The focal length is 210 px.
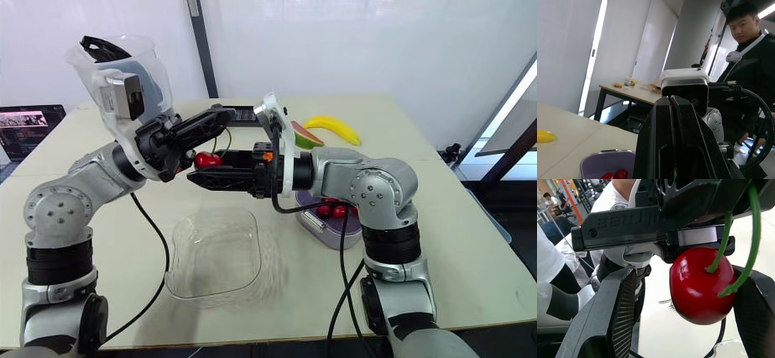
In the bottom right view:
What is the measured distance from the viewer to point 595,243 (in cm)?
10.2

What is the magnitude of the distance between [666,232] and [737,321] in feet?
0.16

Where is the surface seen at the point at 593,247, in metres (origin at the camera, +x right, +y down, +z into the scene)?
(-0.031, -0.010, 0.104)

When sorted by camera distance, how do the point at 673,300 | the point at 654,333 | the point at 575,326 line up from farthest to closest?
the point at 654,333 > the point at 673,300 > the point at 575,326

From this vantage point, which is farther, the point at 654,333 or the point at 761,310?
the point at 654,333

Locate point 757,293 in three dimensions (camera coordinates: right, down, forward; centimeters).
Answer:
(3.3, 0.8, 6.8)

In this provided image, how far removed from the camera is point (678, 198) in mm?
67

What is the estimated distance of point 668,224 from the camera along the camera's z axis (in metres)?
0.10

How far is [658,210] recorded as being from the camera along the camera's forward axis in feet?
0.32

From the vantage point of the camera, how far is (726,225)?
0.07 m

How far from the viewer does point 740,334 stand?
7.8cm

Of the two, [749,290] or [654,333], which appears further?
[654,333]

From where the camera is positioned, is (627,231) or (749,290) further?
(627,231)

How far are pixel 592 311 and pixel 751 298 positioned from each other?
0.05m

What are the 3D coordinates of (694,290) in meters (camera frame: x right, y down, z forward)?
(0.014, 0.008, 0.078)

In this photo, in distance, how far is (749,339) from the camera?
0.07 m

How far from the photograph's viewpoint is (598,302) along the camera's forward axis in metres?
0.07

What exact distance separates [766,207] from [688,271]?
0.04 m

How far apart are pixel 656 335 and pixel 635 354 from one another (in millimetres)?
52

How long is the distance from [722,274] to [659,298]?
420 millimetres

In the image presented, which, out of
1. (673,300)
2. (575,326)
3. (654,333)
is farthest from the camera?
(654,333)

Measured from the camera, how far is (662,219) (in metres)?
0.10

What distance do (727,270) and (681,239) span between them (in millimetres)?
28
